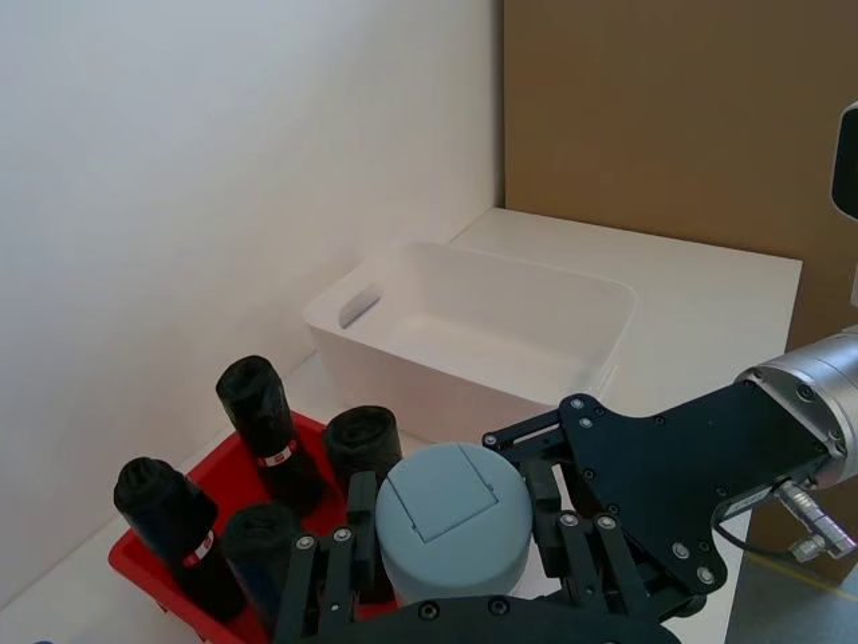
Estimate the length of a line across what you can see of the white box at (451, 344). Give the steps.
Actual span ≈ 30.5 cm
Edges: (304, 313), (607, 378)
Span in the image = √((607 - 304)² + (378 - 313)²) = 310 px
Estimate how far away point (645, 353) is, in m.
0.625
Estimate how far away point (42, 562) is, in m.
0.445
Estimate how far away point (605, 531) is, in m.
0.154
